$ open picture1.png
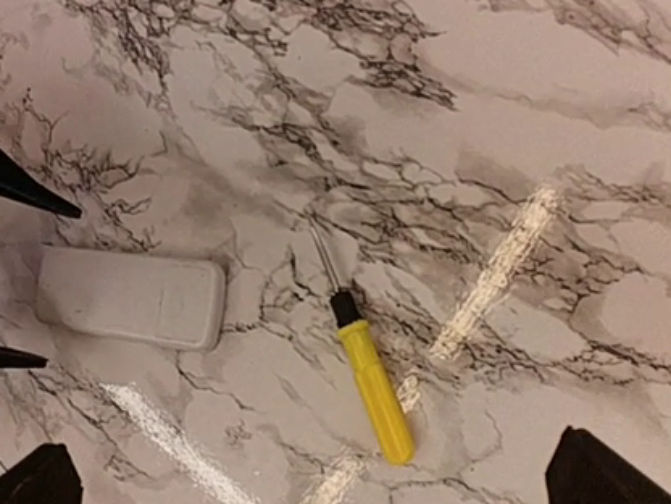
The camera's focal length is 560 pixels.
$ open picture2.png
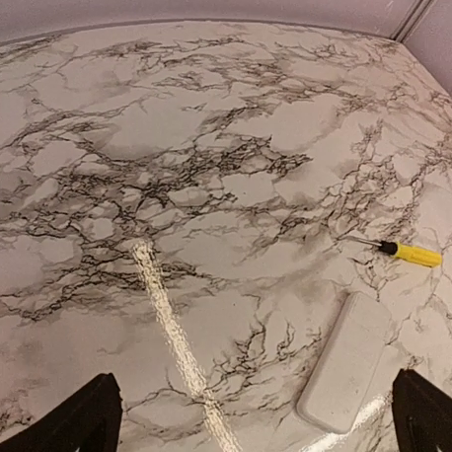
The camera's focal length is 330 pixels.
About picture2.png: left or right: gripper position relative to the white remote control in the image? left
